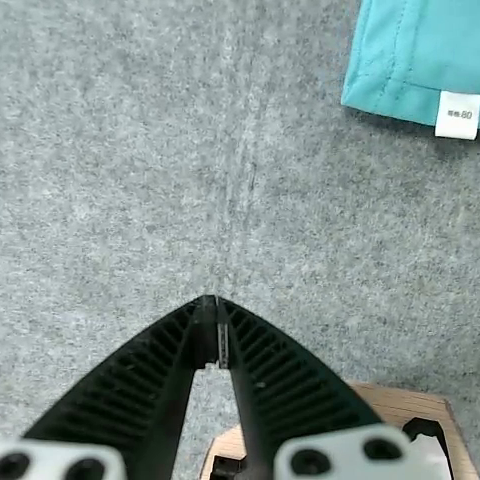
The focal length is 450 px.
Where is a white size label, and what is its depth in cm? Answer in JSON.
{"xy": [459, 112], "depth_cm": 17.3}
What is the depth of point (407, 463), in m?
0.072
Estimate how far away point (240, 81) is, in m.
0.183
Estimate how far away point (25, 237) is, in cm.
21.0
